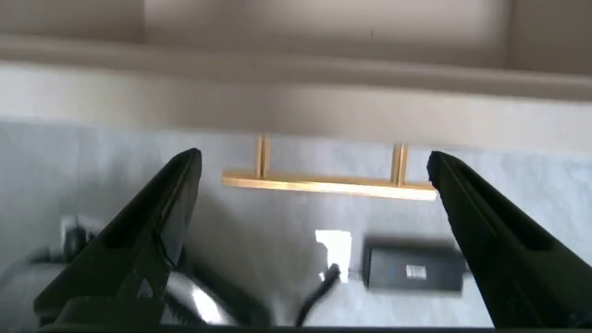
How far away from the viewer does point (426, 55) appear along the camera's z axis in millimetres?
279

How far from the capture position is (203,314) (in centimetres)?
42.3

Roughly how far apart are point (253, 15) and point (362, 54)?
10.6cm

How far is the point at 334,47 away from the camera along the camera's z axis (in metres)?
0.281

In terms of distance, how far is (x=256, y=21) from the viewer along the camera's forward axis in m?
0.280

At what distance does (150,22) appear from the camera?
10.78 inches

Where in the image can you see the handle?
(329, 185)

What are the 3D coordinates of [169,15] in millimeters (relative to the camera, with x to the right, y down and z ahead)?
(-114, -138, 278)

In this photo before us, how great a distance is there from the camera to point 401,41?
280 millimetres

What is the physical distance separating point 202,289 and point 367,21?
0.396m

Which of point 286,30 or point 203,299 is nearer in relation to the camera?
point 286,30

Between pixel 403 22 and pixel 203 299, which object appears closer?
pixel 403 22

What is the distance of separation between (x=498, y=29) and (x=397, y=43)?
0.094 meters

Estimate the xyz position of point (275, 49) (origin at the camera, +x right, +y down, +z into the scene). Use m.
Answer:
(-0.017, -0.108, 0.281)

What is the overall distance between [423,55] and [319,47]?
0.096 meters

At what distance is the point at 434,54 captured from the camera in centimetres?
27.9

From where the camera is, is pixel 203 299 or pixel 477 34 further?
pixel 203 299

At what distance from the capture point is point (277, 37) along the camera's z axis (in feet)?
0.922
